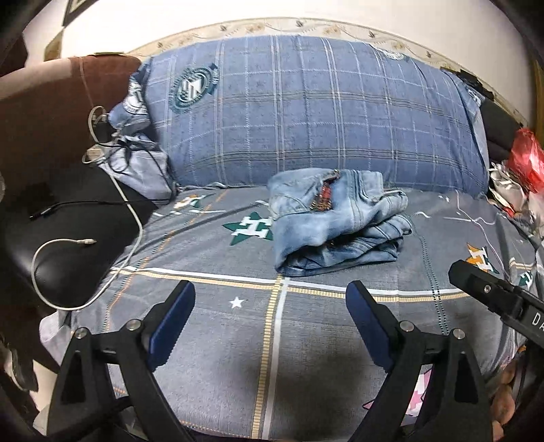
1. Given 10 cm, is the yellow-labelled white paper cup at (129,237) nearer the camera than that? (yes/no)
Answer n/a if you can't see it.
n/a
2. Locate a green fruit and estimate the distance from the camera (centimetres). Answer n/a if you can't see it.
n/a
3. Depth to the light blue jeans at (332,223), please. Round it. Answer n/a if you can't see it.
24 cm
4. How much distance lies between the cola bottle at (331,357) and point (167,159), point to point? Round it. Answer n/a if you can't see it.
n/a
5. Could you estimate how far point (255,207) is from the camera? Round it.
41 cm
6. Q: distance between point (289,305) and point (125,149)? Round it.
54 cm
